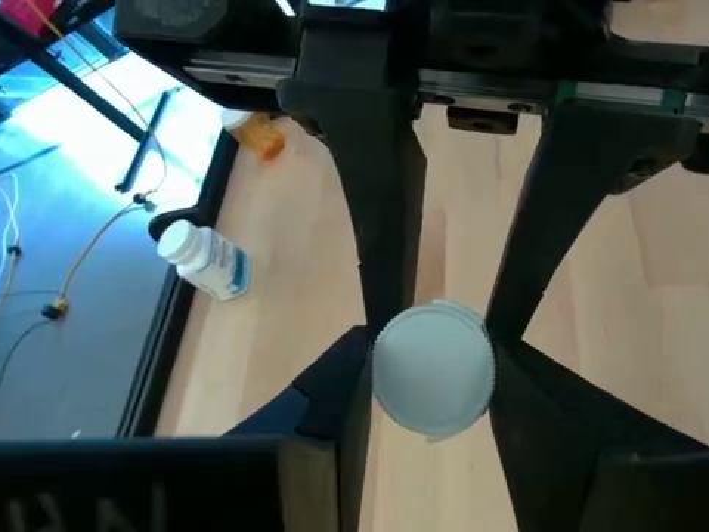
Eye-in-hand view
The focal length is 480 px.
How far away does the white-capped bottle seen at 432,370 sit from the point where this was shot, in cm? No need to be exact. 10 centimeters
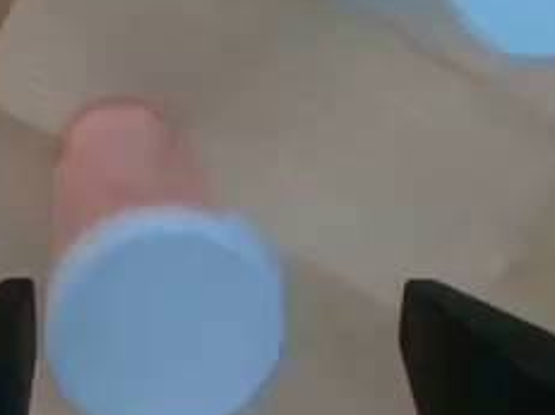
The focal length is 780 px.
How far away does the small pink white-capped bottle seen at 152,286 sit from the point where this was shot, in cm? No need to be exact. 8 centimeters
